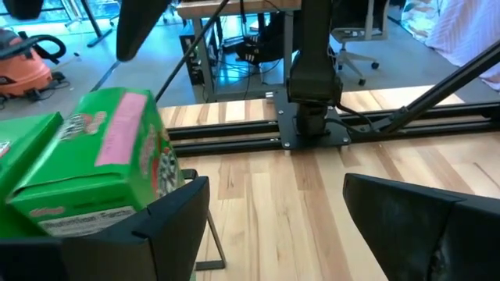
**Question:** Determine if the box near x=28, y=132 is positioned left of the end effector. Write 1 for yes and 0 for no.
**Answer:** 1

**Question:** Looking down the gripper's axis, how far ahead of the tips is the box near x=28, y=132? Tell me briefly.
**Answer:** Still 1.5 cm.

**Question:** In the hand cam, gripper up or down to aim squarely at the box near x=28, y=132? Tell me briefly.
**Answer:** Direction: up.

